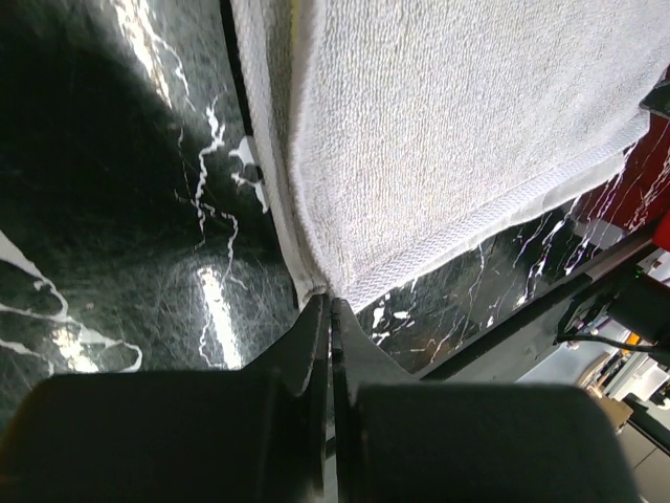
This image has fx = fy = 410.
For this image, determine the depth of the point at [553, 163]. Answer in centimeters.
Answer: 22.2 cm
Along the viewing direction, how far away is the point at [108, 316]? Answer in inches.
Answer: 4.8 in
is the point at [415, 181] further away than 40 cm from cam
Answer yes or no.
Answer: No
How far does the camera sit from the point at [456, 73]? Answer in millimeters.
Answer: 145 mm
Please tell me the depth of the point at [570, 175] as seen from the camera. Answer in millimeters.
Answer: 231 mm
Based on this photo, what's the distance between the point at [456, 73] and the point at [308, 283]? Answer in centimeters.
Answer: 9.4 cm
